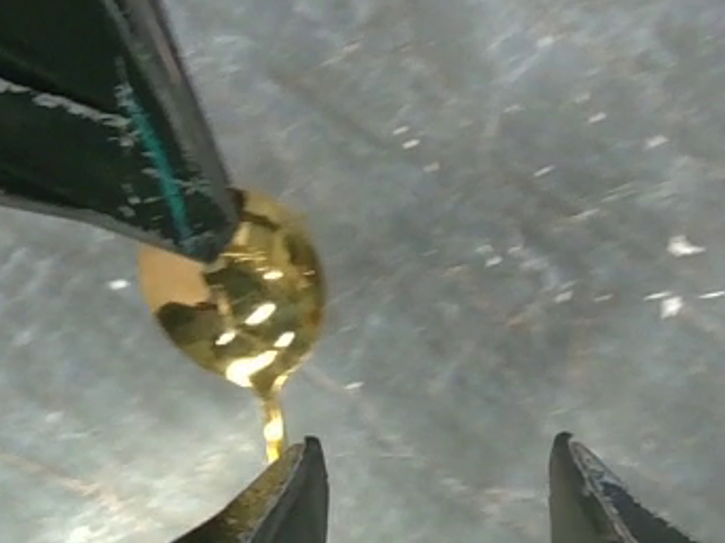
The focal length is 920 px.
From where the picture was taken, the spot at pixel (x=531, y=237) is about thirty-seven centimetres away.
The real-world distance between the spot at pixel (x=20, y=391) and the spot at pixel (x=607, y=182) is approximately twenty-five centimetres.
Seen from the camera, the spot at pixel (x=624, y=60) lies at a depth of thirty-eight centimetres.
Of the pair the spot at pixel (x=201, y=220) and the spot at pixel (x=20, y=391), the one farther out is the spot at pixel (x=20, y=391).
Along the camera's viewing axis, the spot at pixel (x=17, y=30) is sixteen centimetres out.
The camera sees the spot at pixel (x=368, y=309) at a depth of thirty-seven centimetres.
